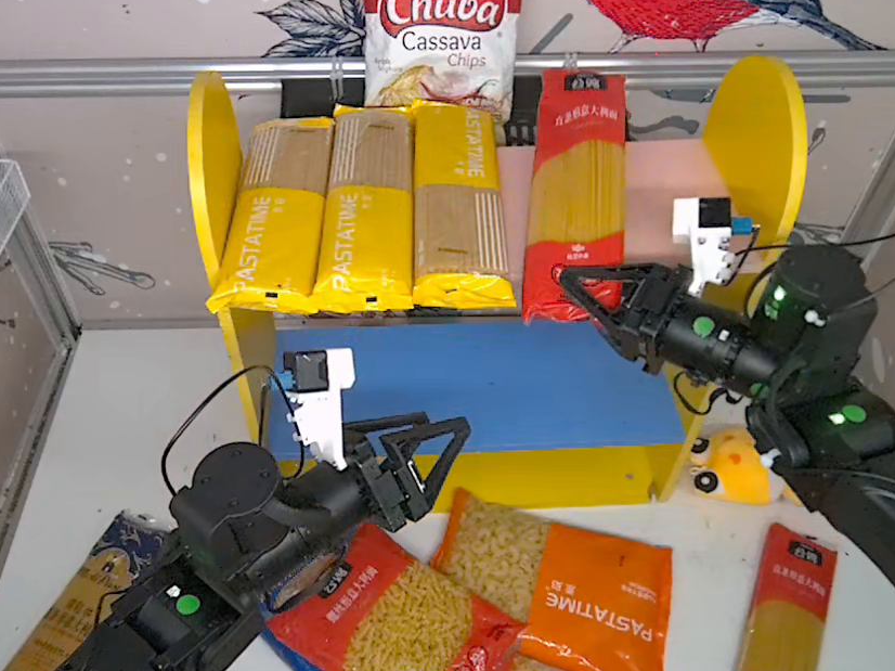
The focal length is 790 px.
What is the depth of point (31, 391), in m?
1.20
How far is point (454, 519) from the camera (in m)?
0.99
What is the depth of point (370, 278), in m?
0.67
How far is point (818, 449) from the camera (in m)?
0.53
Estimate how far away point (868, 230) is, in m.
1.12
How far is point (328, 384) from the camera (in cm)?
58.9
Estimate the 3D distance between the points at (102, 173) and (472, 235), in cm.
62.6
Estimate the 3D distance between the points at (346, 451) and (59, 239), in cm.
78.0
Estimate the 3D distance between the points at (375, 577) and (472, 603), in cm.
11.2
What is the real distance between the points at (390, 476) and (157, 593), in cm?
18.0
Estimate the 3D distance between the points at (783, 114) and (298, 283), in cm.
43.1
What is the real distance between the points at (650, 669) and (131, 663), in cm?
59.7
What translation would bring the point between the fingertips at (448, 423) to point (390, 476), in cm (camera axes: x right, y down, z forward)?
-4.6, 3.5, -7.4
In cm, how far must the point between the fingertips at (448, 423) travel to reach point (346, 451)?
10.1
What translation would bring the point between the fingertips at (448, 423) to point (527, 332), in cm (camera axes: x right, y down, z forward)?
6.7, -7.6, 1.3
